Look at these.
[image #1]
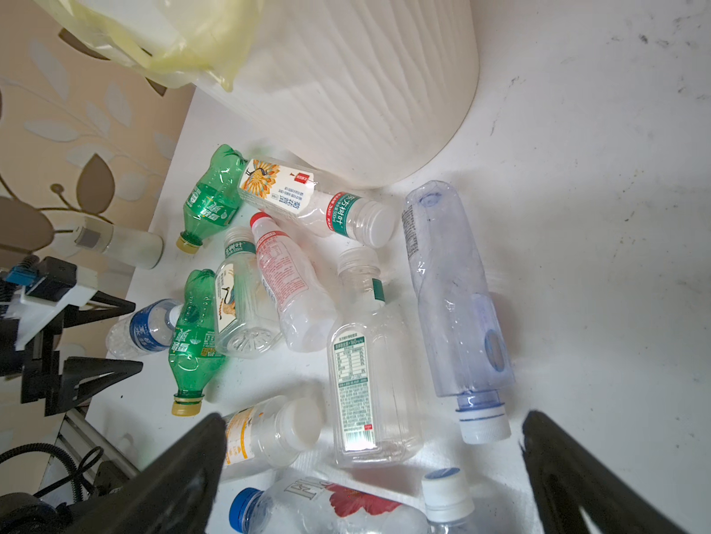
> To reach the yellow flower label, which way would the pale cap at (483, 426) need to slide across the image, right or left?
left
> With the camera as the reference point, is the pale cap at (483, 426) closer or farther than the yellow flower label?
closer
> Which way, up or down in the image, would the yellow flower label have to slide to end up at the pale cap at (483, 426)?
down
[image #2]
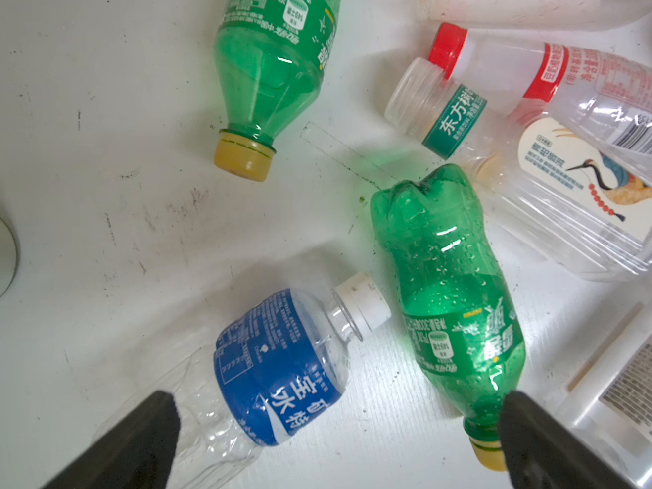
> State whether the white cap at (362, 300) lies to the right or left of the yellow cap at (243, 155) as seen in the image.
right
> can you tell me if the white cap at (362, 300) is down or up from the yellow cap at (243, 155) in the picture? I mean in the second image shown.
down
